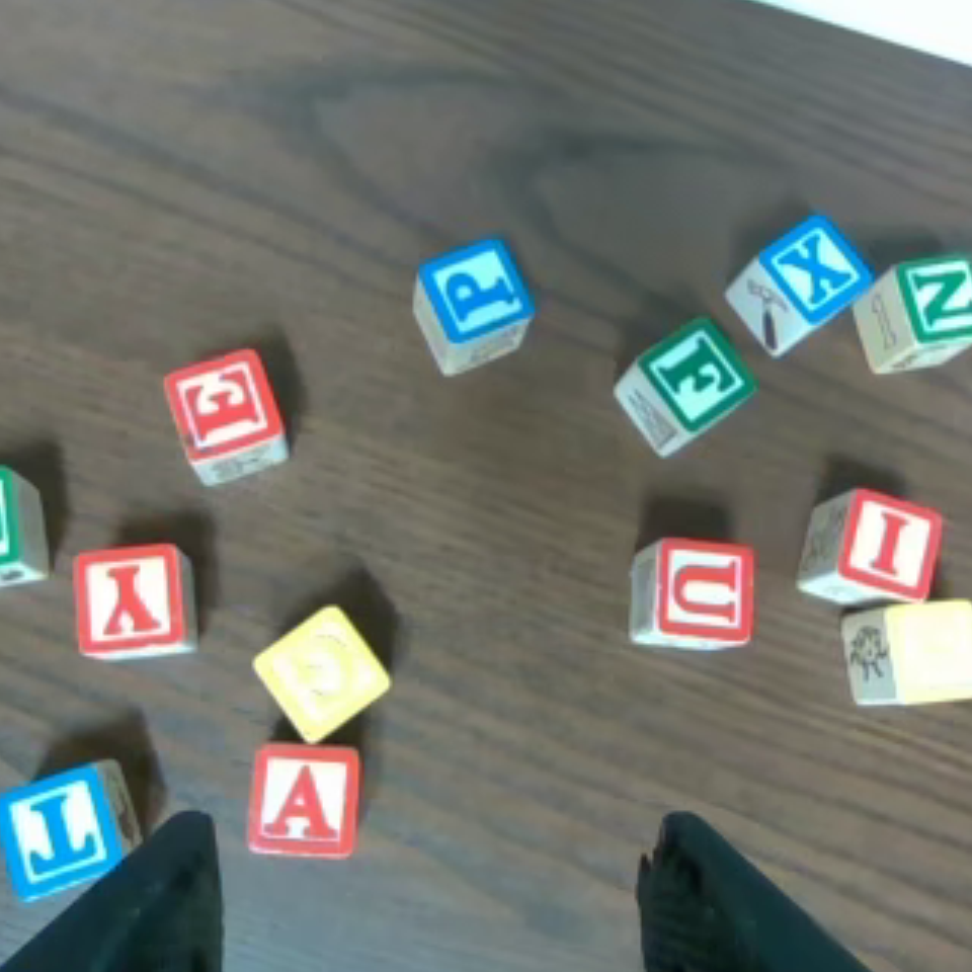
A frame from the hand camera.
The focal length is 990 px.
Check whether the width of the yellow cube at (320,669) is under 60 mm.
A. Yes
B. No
A
